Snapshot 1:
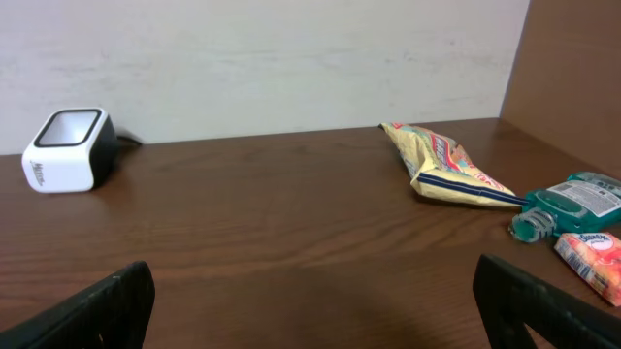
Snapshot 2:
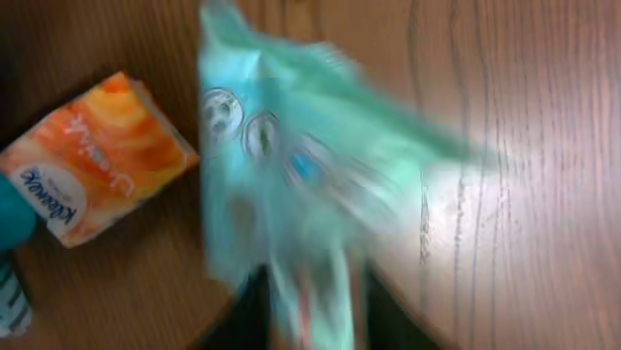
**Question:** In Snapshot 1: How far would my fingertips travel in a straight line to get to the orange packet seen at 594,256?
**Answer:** That's about 34.9 centimeters.

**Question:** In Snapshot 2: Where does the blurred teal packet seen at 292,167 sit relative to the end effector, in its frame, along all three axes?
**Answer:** Approximately 0.9 centimeters left, 0.3 centimeters up and 8.8 centimeters forward.

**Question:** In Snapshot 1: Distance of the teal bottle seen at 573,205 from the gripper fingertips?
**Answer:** 40.4 centimeters, roughly.

